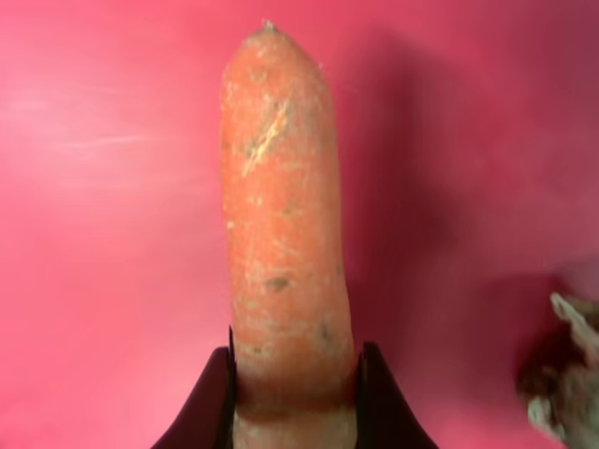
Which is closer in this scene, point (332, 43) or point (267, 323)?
point (267, 323)

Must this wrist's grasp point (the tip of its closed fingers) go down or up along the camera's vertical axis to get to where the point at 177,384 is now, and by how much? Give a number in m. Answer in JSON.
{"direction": "down", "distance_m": 0.020}

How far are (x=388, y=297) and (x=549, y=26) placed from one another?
0.08 meters

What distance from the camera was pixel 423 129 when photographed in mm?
104

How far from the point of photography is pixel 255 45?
7.2 cm

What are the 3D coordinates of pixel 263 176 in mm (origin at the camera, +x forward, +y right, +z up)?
(71, -6, 8)

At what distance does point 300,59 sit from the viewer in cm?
7.2

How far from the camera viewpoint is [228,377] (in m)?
0.08

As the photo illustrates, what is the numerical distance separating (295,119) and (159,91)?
0.182ft

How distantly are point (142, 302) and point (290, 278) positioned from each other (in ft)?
0.24

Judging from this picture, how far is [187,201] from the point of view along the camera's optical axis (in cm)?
11.6

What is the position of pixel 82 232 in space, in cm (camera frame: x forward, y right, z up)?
(12.2, -6.6, -0.2)

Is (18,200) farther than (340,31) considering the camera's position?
Yes

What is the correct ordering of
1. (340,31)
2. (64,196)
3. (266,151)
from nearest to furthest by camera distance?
1. (266,151)
2. (340,31)
3. (64,196)

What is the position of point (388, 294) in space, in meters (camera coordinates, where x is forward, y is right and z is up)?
(0.118, 0.026, -0.021)

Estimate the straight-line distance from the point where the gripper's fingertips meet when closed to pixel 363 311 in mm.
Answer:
33

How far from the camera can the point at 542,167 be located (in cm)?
10.4

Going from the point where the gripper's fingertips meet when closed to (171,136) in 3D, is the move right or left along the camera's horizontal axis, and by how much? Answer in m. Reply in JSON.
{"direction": "left", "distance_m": 0.034}

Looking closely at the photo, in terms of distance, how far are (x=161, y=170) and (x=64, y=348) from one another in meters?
0.07

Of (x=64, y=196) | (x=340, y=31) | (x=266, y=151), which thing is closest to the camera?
(x=266, y=151)

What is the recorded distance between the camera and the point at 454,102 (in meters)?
0.10

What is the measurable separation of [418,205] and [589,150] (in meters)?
0.04

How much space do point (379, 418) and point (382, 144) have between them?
2.66 inches

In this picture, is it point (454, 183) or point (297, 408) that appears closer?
point (297, 408)

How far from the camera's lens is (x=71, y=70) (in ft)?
0.35

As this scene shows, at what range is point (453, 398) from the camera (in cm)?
12.7

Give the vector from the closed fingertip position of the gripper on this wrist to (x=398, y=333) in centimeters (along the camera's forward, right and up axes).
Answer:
(2.7, 3.1, 0.1)
